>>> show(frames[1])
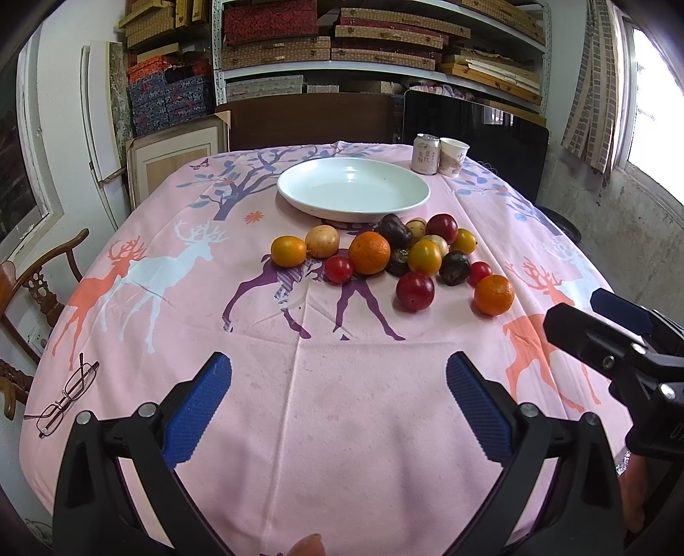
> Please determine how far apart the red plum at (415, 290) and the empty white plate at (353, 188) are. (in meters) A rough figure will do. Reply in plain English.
Close to 0.28 metres.
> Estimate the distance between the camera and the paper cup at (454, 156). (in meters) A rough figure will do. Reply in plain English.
Depth: 0.51 metres.
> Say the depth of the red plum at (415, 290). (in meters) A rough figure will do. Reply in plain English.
The red plum at (415, 290) sits about 0.24 metres away.
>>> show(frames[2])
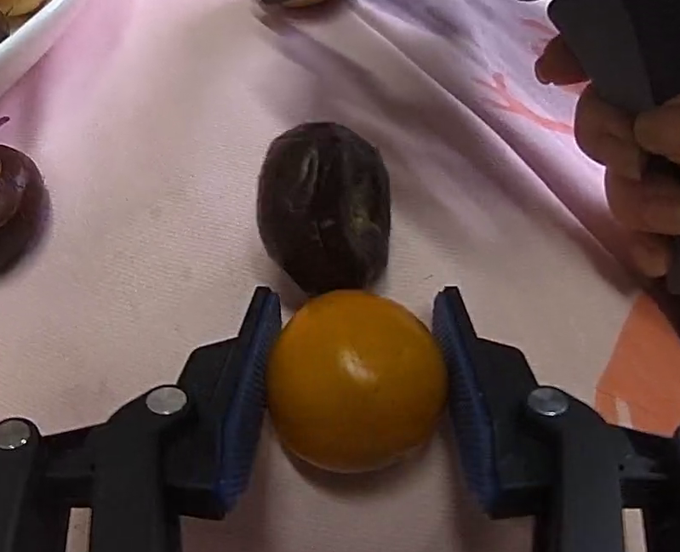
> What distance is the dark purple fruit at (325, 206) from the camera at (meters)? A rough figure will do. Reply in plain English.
It's roughly 0.11 metres from the lens.
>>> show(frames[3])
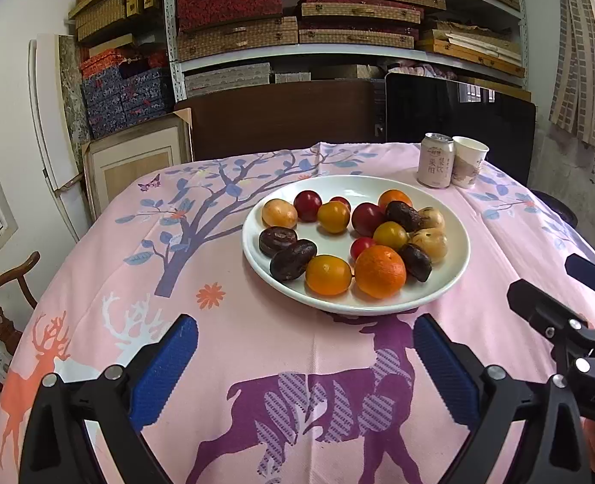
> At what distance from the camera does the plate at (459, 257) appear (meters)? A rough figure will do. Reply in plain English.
0.23 metres.
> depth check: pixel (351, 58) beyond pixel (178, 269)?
yep
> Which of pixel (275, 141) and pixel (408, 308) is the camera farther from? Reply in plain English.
It's pixel (275, 141).
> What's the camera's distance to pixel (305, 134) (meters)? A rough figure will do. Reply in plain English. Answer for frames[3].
I'd say 1.09 metres.
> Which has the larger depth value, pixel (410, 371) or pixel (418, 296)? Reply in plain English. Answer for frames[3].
Pixel (418, 296), I'd say.
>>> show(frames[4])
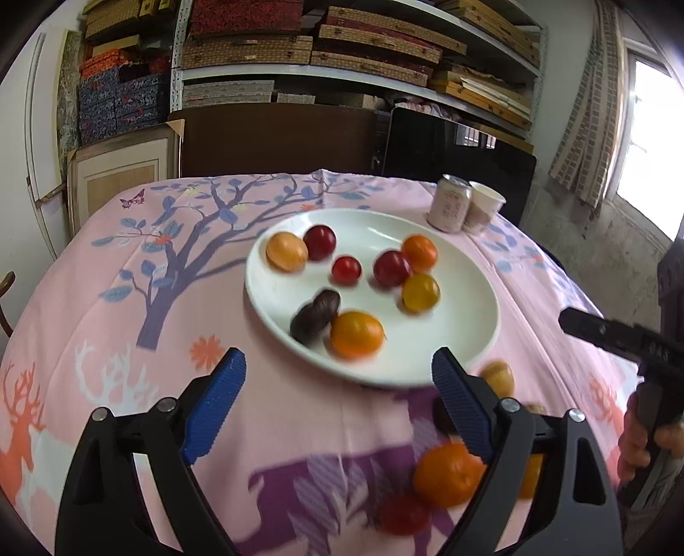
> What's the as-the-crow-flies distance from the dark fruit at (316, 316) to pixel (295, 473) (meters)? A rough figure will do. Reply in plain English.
~0.11 metres
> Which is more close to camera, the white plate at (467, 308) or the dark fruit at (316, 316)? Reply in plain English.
Going with the dark fruit.
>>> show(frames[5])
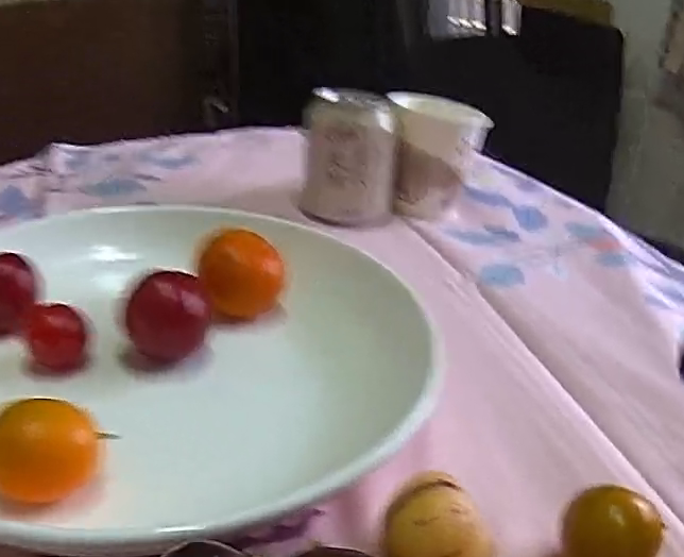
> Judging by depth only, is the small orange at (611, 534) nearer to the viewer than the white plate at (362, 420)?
yep
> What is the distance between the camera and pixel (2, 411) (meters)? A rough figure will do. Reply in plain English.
Around 0.18 metres.
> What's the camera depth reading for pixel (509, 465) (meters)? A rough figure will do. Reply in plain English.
Pixel (509, 465) sits about 0.26 metres away.
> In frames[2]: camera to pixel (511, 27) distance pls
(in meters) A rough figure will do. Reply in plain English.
I'd say 0.20 metres.
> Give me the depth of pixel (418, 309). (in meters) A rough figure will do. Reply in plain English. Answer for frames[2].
Roughly 0.14 metres from the viewpoint.
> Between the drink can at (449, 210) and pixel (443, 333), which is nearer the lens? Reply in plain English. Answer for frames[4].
That's pixel (443, 333).
